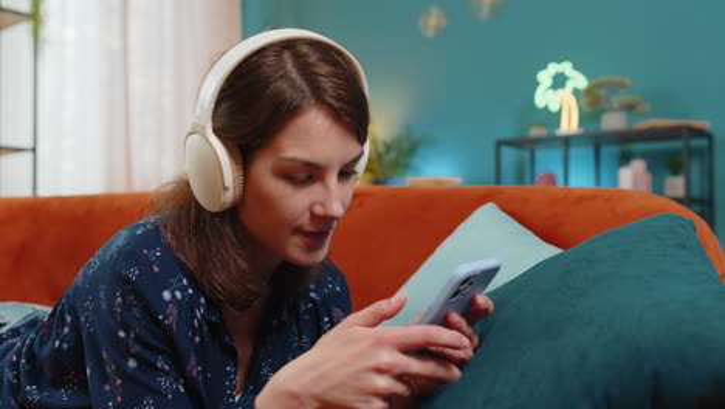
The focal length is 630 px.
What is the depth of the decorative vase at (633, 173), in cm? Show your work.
Opposite edges: (617, 176), (651, 176)
Real size: about 19.0 cm
Size in the image = 651 - 617 = 34 px
Depth = focal length * real size / size in the image = 630 * 19.0 / 34 = 352.1 cm
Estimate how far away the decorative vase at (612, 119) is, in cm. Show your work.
Opposite edges: (600, 120), (628, 120)
Real size: about 15.8 cm
Size in the image = 628 - 600 = 28 px
Depth = focal length * real size / size in the image = 630 * 15.8 / 28 = 355.5 cm
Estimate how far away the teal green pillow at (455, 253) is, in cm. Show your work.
Opposite edges: (383, 324), (539, 237)
Real size: about 32.4 cm
Size in the image = sqrt((539 - 383)^2 + (324 - 237)^2) = 179 px
Depth = focal length * real size / size in the image = 630 * 32.4 / 179 = 114.0 cm
